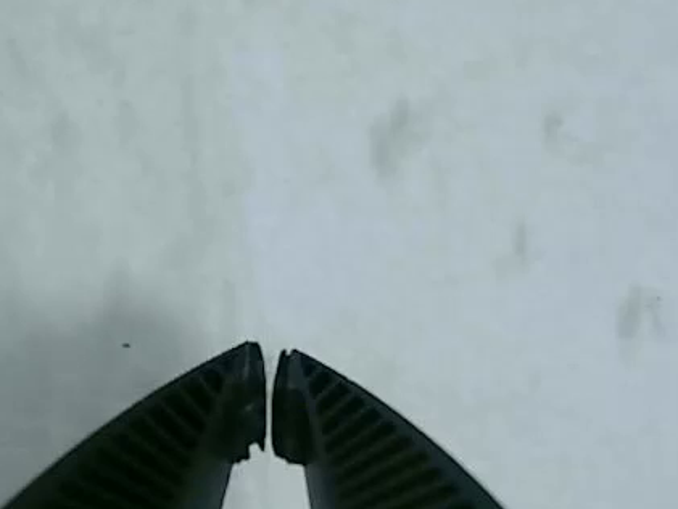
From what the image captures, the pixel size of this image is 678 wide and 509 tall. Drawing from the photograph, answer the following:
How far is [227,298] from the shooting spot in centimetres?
14.8

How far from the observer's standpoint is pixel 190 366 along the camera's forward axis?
14.4 centimetres

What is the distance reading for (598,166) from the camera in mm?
190

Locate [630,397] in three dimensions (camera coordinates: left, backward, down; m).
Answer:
(-0.071, -0.183, 0.035)

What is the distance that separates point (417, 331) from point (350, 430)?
0.060m

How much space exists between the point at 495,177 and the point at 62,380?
10.8 centimetres

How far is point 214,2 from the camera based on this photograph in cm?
15.5

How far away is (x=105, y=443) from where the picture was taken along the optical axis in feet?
0.328

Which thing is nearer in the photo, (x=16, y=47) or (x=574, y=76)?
(x=16, y=47)

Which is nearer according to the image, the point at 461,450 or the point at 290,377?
the point at 290,377

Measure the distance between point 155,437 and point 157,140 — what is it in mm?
67

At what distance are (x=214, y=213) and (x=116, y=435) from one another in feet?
0.194

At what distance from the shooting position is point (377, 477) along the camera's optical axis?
9.7 centimetres

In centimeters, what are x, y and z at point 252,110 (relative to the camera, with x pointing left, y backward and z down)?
(1.9, -15.6, -3.1)

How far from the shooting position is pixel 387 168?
167mm

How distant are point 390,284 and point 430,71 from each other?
5.3cm

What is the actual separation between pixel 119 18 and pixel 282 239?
0.057 metres

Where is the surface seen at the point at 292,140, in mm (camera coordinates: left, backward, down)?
(10, -159, -25)

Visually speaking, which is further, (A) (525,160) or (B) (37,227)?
(A) (525,160)

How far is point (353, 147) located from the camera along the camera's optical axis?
0.164 metres

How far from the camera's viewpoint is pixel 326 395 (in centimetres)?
11.4
